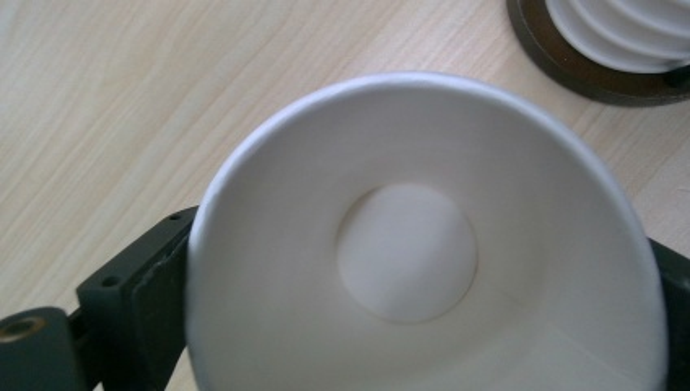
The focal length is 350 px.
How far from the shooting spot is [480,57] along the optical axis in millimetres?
156

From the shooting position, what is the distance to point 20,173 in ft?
0.608

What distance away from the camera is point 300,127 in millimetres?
66

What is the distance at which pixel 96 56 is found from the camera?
184mm

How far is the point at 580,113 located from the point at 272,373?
0.155m

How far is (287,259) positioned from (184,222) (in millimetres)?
30

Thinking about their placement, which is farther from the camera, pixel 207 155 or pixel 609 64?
pixel 207 155

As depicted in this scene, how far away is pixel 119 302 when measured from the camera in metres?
0.055

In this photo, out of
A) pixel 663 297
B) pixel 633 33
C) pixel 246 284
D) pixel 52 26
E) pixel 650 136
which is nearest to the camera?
pixel 663 297

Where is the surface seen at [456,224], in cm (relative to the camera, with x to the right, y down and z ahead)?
(3.9, 1.0, 12.3)

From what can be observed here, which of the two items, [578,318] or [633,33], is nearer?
[578,318]

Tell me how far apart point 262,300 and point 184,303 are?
0.068 feet

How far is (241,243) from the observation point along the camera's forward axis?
0.258 feet

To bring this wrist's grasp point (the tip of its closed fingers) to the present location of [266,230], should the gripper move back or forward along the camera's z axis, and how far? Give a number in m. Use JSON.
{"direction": "back", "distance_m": 0.029}

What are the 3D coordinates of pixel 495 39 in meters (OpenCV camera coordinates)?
(0.066, -0.069, 0.155)

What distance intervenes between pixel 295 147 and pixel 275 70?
0.372ft

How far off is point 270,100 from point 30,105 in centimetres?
13.3

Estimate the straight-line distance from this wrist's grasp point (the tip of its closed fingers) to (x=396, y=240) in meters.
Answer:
0.023

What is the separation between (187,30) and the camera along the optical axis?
17.8 cm

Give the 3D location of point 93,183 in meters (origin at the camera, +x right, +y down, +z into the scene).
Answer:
(-0.128, -0.006, 0.179)

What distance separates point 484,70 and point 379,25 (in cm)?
5.1

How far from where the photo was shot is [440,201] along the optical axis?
12.3 centimetres

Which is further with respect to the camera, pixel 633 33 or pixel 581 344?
pixel 633 33

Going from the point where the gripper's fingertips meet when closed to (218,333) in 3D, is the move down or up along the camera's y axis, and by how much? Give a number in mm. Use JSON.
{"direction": "down", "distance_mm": 21}

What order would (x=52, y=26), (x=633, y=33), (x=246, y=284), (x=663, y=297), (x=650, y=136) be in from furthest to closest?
(x=52, y=26) > (x=650, y=136) > (x=633, y=33) > (x=246, y=284) > (x=663, y=297)

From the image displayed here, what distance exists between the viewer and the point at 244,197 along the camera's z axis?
0.238 feet

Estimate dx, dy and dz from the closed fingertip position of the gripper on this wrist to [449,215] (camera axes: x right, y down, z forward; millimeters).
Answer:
(27, 0, 10)
